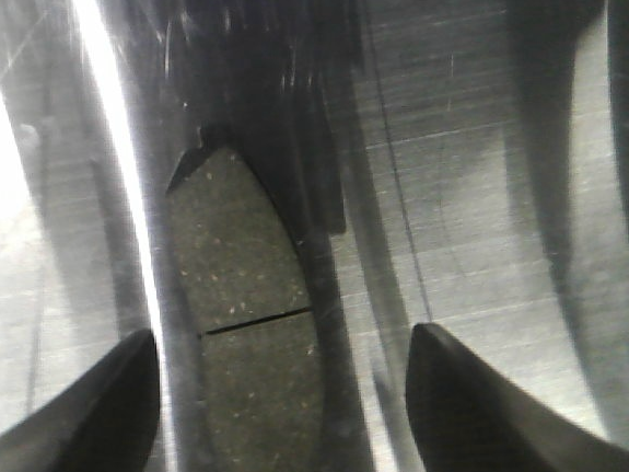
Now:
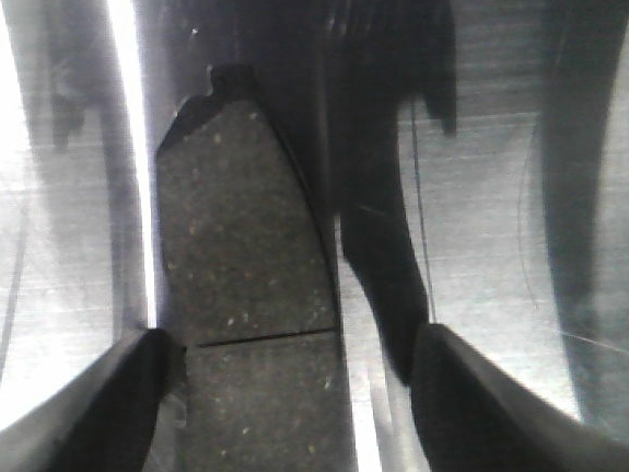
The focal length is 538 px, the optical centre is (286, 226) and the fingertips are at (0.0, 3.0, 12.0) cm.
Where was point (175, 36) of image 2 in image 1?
[172, 109]
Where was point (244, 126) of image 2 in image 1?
[227, 165]
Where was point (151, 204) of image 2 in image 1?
[150, 234]
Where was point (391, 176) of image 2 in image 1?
[364, 187]
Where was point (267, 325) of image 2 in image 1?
[260, 310]
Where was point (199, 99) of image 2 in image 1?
[193, 150]
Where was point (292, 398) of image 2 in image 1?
[284, 364]
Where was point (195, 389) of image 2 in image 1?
[210, 366]
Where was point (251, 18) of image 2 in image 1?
[225, 90]
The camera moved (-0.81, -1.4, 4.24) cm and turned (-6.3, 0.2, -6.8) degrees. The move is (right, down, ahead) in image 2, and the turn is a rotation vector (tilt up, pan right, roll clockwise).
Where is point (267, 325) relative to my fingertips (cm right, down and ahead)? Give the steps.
In image 1: (260, 310)
Lens distortion: small
With the camera's turn undone = (260, 310) rotated by (6.3, -0.2, 6.8) degrees = (252, 247)
Parallax in y = 247 - 325 = -78 px
Pixels from centre = 247 - 226 = 21 px
Depth = (focal length * move down - pixels from centre * move ahead) / parallax = (538 * (-1.4) - 21 * 4.24) / (-78) = (-753.2 - 89.04) / (-78) = -842.24 / (-78) = 10.8 cm
Right of the camera = (x - centre x) * depth / focal length = (267 - 286) * 10.8 / 538 = -0.4 cm
Down from the camera = (y - centre y) * depth / focal length = (325 - 226) * 10.8 / 538 = 2.0 cm
From the fingertips = (right, down, depth) - fingertips = (-0.4, 2.0, 10.8) - (0.0, 3.0, 12.0) = (-0.4, -1.0, -1.2) cm
Is that point where the fingertips would close? maybe
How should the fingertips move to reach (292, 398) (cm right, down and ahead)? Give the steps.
In image 1: (284, 364)
Lens distortion: small
With the camera's turn undone = (284, 364) rotated by (6.3, -0.2, 6.8) degrees = (270, 301)
Parallax in y = 301 - 398 = -97 px
Pixels from centre = 301 - 226 = 75 px
Depth = (focal length * move down - pixels from centre * move ahead) / parallax = (538 * (-1.4) - 75 * 4.24) / (-97) = (-753.2 - 318) / (-97) = -1071.2 / (-97) = 11.0 cm
Right of the camera = (x - centre x) * depth / focal length = (292 - 286) * 11.0 / 538 = 0.1 cm
Down from the camera = (y - centre y) * depth / focal length = (398 - 226) * 11.0 / 538 = 3.5 cm
From the fingertips = (right, down, depth) - fingertips = (0.1, 3.5, 11.0) - (0.0, 3.0, 12.0) = (0.1, 0.5, -1.0) cm
Is that point where the fingertips would close? yes
